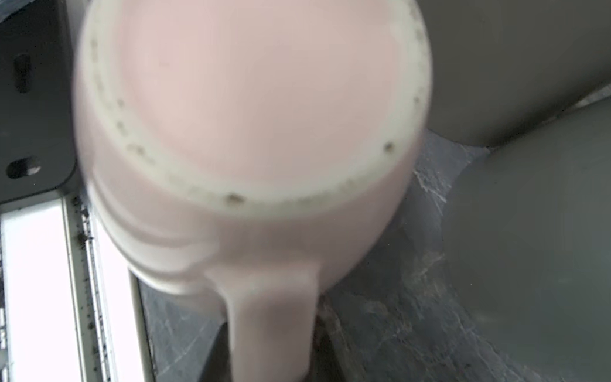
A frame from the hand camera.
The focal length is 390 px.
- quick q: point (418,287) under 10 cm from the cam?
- No.
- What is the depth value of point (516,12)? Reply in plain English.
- About 11.3 cm.
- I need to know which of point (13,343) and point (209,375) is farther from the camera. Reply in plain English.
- Point (13,343) is the more distant one.
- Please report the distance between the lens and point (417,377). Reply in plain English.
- The camera is 15.5 cm from point (417,377).
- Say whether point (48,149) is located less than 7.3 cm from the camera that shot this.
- No.
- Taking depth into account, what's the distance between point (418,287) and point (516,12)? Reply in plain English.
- It comes to 9.6 cm.
